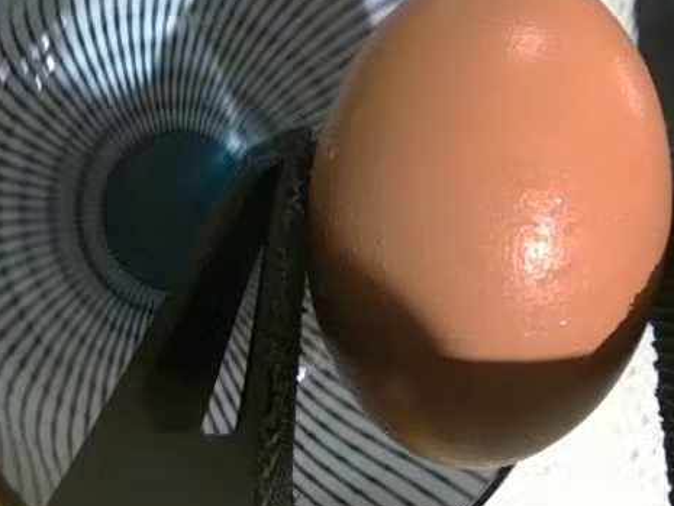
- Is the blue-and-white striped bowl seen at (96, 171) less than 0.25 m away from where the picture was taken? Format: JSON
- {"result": true}
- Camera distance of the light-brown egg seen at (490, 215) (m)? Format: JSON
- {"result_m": 0.099}
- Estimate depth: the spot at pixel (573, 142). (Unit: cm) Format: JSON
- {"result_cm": 10.0}
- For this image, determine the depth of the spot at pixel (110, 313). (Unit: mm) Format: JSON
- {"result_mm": 166}
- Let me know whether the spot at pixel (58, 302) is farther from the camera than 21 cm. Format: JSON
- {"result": false}
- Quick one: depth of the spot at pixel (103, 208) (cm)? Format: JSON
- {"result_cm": 16.6}
